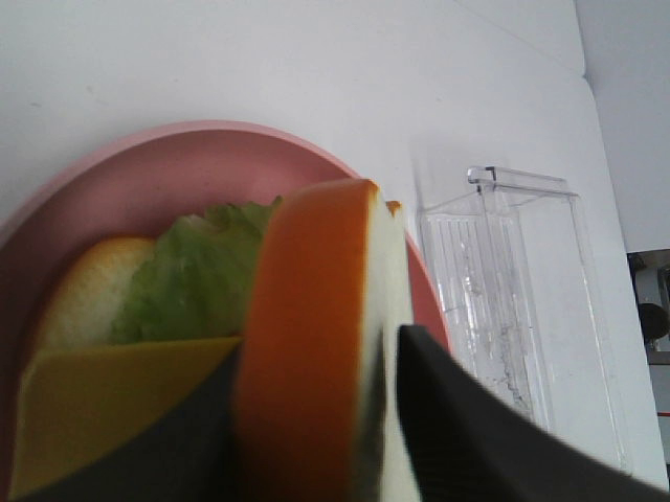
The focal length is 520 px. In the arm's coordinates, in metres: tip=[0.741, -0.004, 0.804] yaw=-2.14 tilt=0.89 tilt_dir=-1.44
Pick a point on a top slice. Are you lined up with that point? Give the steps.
Top slice: at (305, 346)
Where the gripper would land if it went straight down: (165, 344)
Offset right in the image: about -0.033 m (measured in the arm's xy plane; from this camera angle, the point appears right of the landing spot)
Offset up in the image: about 0.006 m
Image right, in the arm's axes = (cos(yaw), sin(yaw)) = (cos(-2.14), sin(-2.14)) = (-0.539, -0.842)
Image up, in the arm's axes = (-sin(yaw), cos(yaw)) = (0.842, -0.539)
Move = offset right * image right + offset up * image up = -0.033 * (-0.539, -0.842) + 0.006 * (0.842, -0.539) = (0.023, 0.025) m
New position = tip + move = (0.741, -0.004) + (0.023, 0.025) = (0.764, 0.021) m
Distance to move = sqrt(0.023^2 + 0.025^2) = 0.034 m
Lined up (within 0.02 m)? 0.034 >= 0.02, so no
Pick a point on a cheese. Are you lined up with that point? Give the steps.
Cheese: at (106, 409)
Where the gripper would land if it went straight down: (165, 344)
Offset right in the image: about -0.036 m
Offset up in the image: about -0.011 m
Image right, in the arm's axes = (cos(yaw), sin(yaw)) = (cos(-2.14), sin(-2.14)) = (-0.539, -0.842)
Image up, in the arm's axes = (-sin(yaw), cos(yaw)) = (0.842, -0.539)
Move = offset right * image right + offset up * image up = -0.036 * (-0.539, -0.842) + (-0.011) * (0.842, -0.539) = (0.010, 0.036) m
New position = tip + move = (0.741, -0.004) + (0.010, 0.036) = (0.751, 0.032) m
Distance to move = sqrt(0.010^2 + 0.036^2) = 0.037 m
Lined up (within 0.02 m)? 0.037 >= 0.02, so no
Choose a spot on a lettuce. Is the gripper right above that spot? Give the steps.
Lettuce: at (200, 272)
Where the gripper would land if it went straight down: (165, 344)
Offset right in the image: about -0.009 m (measured in the arm's xy plane; from this camera angle, the point appears right of the landing spot)
Offset up in the image: about 0.023 m
Image right, in the arm's axes = (cos(yaw), sin(yaw)) = (cos(-2.14), sin(-2.14)) = (-0.539, -0.842)
Image up, in the arm's axes = (-sin(yaw), cos(yaw)) = (0.842, -0.539)
Move = offset right * image right + offset up * image up = -0.009 * (-0.539, -0.842) + 0.023 * (0.842, -0.539) = (0.024, -0.005) m
New position = tip + move = (0.741, -0.004) + (0.024, -0.005) = (0.765, -0.009) m
Distance to move = sqrt(0.024^2 + (-0.005)^2) = 0.025 m
Lined up (within 0.02 m)? 0.025 >= 0.02, so no
